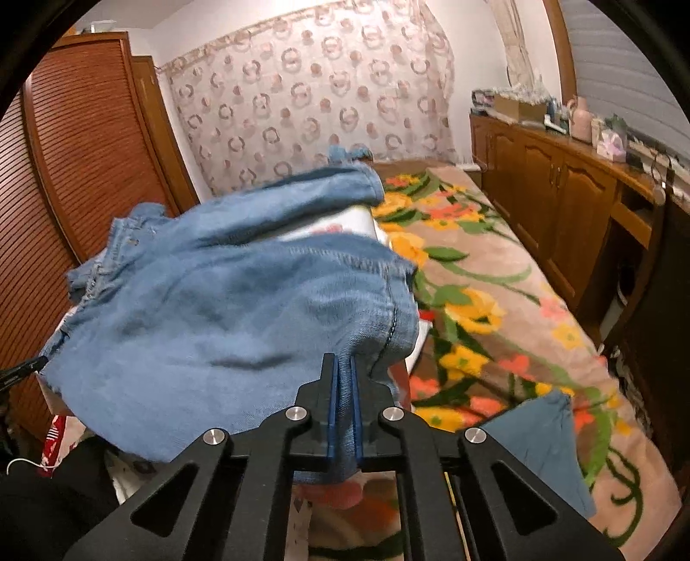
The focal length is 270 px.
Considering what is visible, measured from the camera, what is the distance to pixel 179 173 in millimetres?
1837

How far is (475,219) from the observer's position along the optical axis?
0.796 metres

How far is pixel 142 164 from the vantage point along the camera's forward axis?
1.004m

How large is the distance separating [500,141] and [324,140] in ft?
4.338

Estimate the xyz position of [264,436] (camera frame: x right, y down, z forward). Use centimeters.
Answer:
(-2.2, 4.0, 6.7)

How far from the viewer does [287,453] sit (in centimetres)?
6.4

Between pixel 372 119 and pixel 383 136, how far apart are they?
16.1cm

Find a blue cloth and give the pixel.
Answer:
(543, 440)

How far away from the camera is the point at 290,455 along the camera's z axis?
6.6 centimetres

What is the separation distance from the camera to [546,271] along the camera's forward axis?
1.103 metres

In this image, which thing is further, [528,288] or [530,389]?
[528,288]

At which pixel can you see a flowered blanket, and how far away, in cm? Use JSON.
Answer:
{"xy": [496, 302], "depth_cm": 50.9}

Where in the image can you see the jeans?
[224,311]

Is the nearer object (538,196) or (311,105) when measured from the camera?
(538,196)

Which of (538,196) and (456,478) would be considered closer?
(456,478)

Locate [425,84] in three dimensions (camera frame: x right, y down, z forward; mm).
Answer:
(631, -1600, 1461)

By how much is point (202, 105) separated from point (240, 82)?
40.1cm

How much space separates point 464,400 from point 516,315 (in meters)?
0.229

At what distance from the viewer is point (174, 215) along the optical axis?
4.239 ft

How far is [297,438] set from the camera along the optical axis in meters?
0.072
